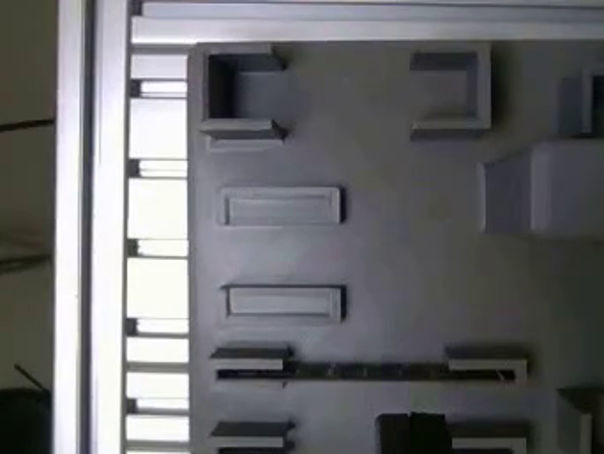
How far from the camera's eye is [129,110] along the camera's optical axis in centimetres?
35.2

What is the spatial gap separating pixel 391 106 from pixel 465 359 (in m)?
0.123

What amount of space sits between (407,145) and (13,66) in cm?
102.8

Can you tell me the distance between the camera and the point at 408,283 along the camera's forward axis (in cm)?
33.0

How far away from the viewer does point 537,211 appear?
19.4cm

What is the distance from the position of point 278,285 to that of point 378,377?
0.064m

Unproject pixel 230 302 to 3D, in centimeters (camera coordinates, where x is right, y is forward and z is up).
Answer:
(-3.3, 33.1, -3.6)

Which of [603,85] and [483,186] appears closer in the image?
[603,85]

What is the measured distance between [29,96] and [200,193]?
95.3cm

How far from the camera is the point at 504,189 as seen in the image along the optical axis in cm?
28.4

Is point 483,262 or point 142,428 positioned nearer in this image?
point 483,262

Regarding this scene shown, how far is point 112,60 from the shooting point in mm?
351

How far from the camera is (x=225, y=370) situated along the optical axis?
12.76 inches

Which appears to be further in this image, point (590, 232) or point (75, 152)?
point (75, 152)

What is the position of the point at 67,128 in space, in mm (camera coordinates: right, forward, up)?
(-115, 353, 49)

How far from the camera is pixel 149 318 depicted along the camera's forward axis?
35.4 cm

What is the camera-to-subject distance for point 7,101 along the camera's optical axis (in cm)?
118.5

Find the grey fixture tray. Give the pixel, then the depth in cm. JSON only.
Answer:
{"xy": [389, 258], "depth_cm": 33.0}
